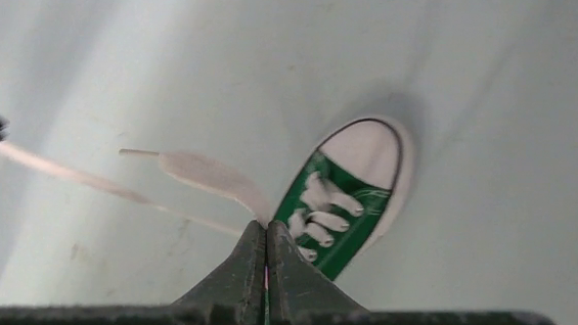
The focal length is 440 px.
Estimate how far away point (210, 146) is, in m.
0.465
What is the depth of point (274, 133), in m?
0.439
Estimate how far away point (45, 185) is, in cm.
54.4
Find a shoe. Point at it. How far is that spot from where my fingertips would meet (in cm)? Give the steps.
Where the fingertips would meet: at (265, 228), depth ≈ 14.9 cm
Shoe: at (344, 200), depth ≈ 34.7 cm
Ahead = object depth − fingertip depth = 34.7 − 14.9 = 19.8 cm
Right of the fingertips ≈ 6.1 cm
Down from the fingertips ≈ 0.2 cm
Distance = √(ahead² + right² + down²) = √(19.8² + 6.1² + 0.2²) = 20.7 cm
